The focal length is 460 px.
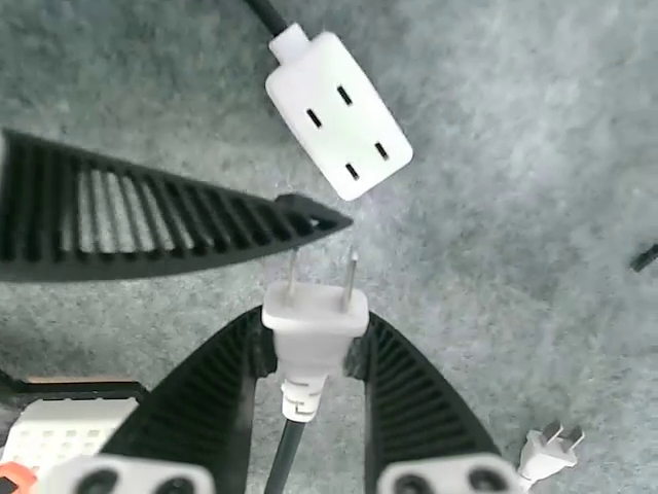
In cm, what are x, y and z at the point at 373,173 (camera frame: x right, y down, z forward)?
(1.2, -2.6, 16.1)

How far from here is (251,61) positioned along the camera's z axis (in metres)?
0.163

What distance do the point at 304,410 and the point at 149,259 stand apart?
0.222ft

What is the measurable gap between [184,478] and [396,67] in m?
0.142

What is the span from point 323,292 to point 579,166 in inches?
4.90

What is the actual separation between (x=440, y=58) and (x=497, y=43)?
0.020m

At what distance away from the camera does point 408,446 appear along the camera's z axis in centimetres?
8.2

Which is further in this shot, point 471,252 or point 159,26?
point 471,252

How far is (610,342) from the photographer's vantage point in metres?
0.215

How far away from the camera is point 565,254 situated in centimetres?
19.6

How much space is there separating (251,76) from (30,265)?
118mm

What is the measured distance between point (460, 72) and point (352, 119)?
0.147ft

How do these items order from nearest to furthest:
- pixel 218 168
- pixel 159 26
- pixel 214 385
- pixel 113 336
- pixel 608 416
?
pixel 214 385
pixel 159 26
pixel 218 168
pixel 113 336
pixel 608 416

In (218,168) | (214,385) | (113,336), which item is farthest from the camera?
(113,336)

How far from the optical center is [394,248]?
0.637 ft

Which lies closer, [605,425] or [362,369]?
[362,369]

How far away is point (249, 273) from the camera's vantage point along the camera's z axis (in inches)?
7.82

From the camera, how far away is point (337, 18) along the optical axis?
6.17 inches

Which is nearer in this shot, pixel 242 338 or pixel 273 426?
pixel 242 338

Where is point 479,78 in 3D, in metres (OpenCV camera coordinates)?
(0.050, -0.060, 0.165)

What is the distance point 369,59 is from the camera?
0.162m

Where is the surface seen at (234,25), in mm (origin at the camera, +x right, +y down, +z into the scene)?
(-35, -75, 158)

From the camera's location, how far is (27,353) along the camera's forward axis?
0.714 feet
